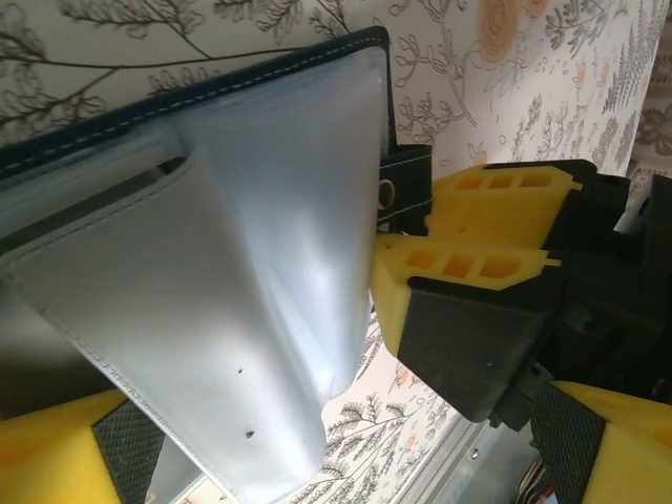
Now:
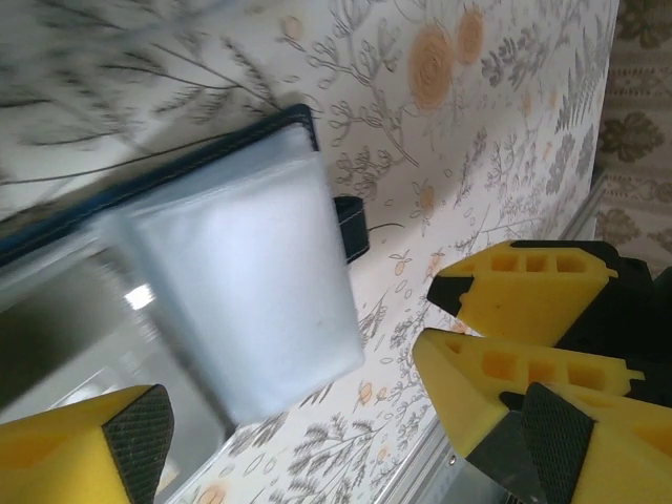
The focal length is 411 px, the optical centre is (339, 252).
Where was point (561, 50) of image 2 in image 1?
[618, 21]
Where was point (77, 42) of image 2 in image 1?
out of view
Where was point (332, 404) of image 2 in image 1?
[369, 383]
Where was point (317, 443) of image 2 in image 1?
[351, 424]
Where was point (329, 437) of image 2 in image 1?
[363, 418]
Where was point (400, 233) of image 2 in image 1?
hidden
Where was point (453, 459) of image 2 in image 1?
[475, 453]
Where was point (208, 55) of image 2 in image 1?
out of view
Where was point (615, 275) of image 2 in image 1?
moved
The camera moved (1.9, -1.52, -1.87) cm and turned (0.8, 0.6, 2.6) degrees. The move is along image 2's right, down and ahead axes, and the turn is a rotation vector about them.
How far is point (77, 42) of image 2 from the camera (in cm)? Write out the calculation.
In image 1: out of view, so can't triangulate
Depth ≈ 9.5 cm
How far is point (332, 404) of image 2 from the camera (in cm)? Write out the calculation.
In image 1: (369, 383)
Lens distortion: small
Corrected for the turn = (369, 383) rotated by (-0.8, -0.6, -2.6) degrees = (371, 388)
Parallax in x = 371 - 332 = 39 px
Pixels from centre = 371 - 339 = 32 px
Depth = (focal length * move right - pixels from centre * move ahead) / parallax = (411 * 1.9 - 32 * (-1.87)) / 39 = (780.9 - (-59.84)) / 39 = 840.74 / 39 = 21.6 cm
